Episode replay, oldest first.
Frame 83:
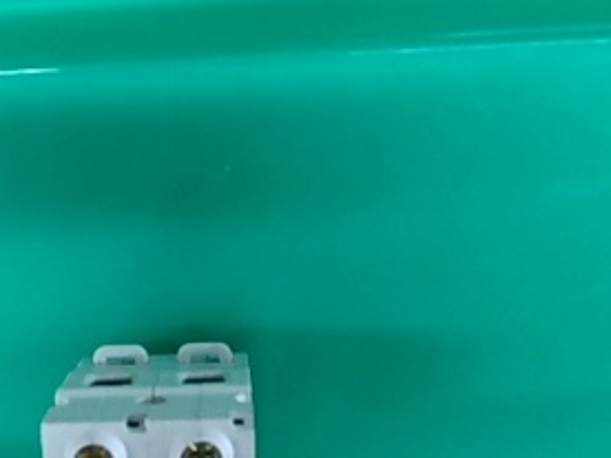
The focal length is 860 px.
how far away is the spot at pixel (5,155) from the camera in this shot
Around 180 mm.
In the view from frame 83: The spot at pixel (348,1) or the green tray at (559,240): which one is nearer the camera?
the spot at pixel (348,1)
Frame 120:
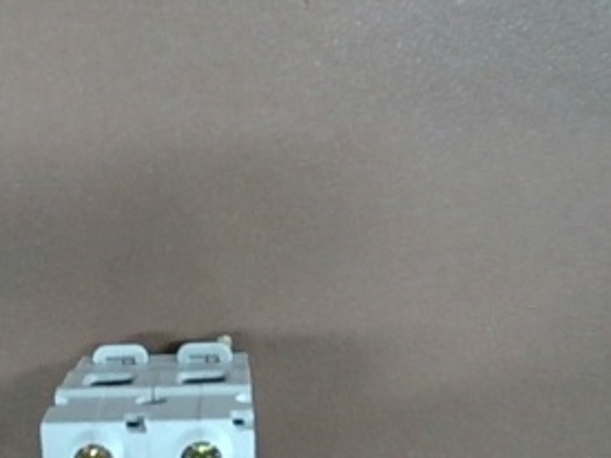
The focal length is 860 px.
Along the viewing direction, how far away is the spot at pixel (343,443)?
I'd estimate 188 mm.
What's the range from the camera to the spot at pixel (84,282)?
179 mm or so.
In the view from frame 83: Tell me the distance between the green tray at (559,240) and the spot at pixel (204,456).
It's about 87 mm.
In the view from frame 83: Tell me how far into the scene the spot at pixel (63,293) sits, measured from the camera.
That's 186 mm.
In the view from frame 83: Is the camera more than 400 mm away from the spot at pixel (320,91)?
no
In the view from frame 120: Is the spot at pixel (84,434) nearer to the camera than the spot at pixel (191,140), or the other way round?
Closer: the spot at pixel (84,434)
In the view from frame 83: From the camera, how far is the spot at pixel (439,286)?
Roughly 184 mm.
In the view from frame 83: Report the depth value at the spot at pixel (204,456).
138 mm from the camera.
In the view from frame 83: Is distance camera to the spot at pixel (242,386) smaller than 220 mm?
yes
